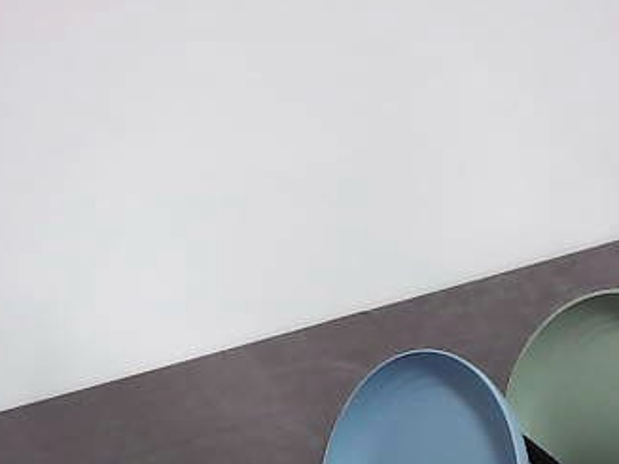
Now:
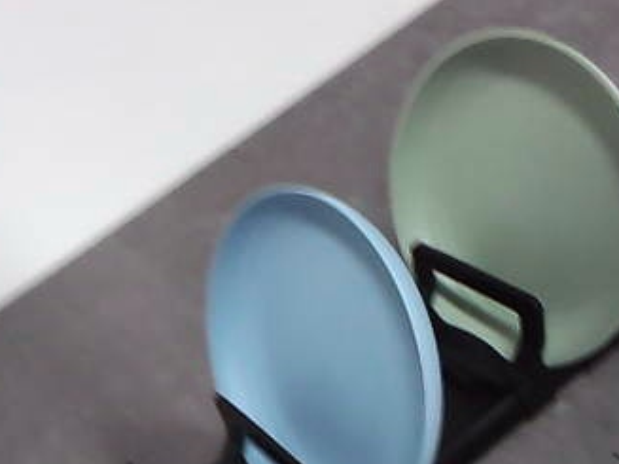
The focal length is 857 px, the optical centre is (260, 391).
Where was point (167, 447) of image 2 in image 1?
out of view
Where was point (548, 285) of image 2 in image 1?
out of view
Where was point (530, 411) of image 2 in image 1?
out of view
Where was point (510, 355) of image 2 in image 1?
out of view
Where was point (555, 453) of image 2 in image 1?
out of view
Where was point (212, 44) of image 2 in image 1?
[382, 228]
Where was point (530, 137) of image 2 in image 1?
out of view
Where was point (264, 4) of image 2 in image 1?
[433, 211]
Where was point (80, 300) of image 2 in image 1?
[206, 392]
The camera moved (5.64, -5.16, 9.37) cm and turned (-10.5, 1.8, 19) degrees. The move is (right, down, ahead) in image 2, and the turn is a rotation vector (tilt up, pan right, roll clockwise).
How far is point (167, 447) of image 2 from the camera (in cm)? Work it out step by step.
Match in image 1: out of view, so can't triangulate
Depth ≈ 61.9 cm
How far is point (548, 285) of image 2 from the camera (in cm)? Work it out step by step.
Match in image 1: out of view, so can't triangulate
Depth ≈ 52.1 cm
